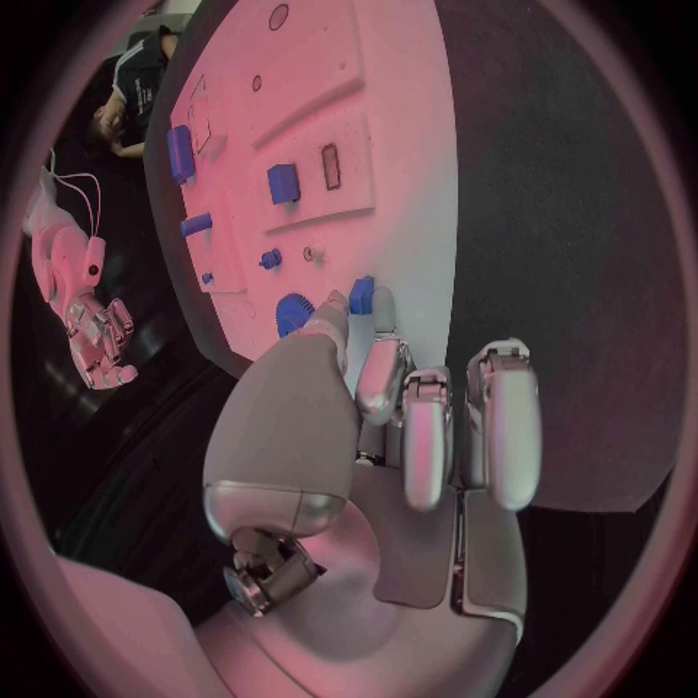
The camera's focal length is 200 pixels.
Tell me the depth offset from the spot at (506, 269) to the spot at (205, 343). 0.388 m
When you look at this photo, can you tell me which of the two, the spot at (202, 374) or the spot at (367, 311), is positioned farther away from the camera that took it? the spot at (202, 374)
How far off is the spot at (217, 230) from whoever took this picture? 0.197 m
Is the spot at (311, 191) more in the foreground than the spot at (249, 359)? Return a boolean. true
